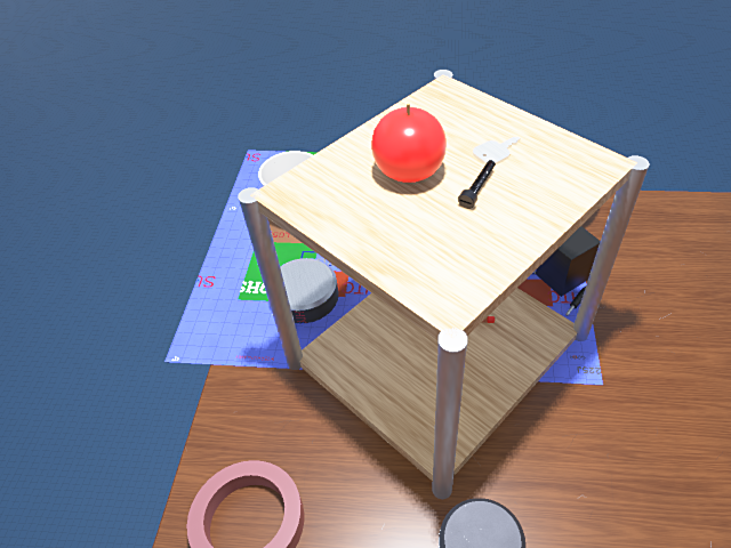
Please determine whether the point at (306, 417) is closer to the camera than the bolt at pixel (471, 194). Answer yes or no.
No.
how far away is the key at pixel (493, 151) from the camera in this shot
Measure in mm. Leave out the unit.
541
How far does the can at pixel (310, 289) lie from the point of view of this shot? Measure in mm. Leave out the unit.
747
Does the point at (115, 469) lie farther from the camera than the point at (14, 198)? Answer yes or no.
No.
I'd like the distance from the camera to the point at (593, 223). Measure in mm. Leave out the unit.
840
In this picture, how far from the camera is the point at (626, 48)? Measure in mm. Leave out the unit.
2296
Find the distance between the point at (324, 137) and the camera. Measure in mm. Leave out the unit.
2024
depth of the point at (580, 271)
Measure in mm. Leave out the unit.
740
